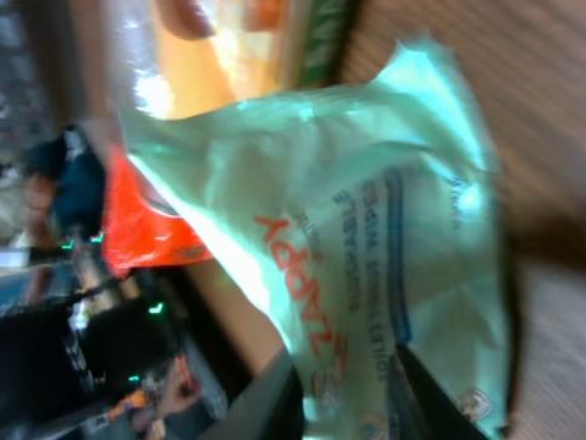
**How far ahead of your fingertips is the teal packet, counting only the way the gripper faces (m)?**
Looks like 0.006 m.

**What left/right and up/down correction puts the teal packet dead ahead of the jaws (m)?**
Correction is 0.004 m left and 0.043 m up.

